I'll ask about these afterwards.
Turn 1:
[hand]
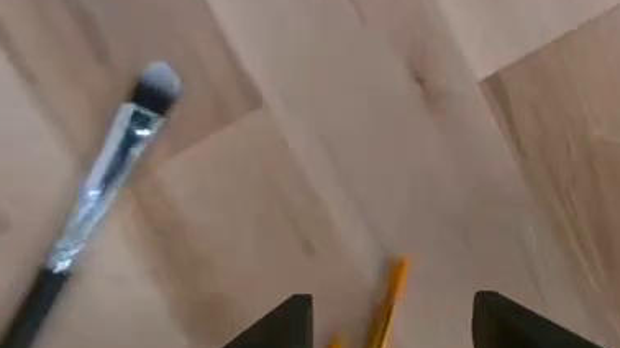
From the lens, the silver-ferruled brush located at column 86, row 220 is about 126 millimetres away.
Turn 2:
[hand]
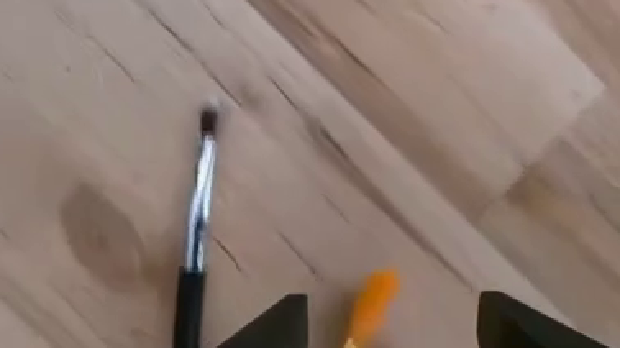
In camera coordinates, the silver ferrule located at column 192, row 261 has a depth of 129 millimetres.
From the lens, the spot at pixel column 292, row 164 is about 128 millimetres away.
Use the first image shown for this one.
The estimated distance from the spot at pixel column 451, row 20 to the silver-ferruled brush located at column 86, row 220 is 95 millimetres.
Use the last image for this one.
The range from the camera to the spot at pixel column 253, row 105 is 128 millimetres.
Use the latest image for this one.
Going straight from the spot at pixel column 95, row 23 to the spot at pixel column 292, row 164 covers 56 millimetres.
